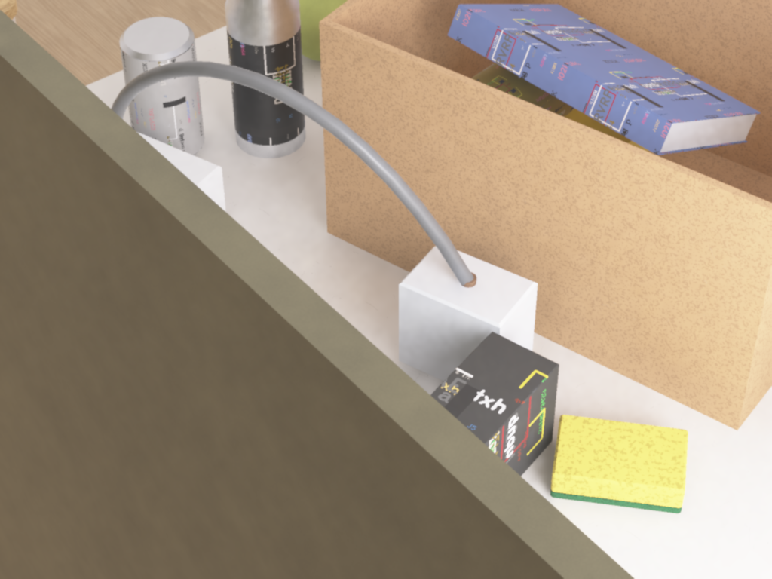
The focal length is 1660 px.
The sponge seen at (620, 464) vs the can seen at (169, 99): is the first one nearer the camera?
yep
From where this photo was taken, how far away is the book seen at (604, 76)? (in centimeters)
130
Camera-to-spot at (550, 518) range? (in centimeters)
62
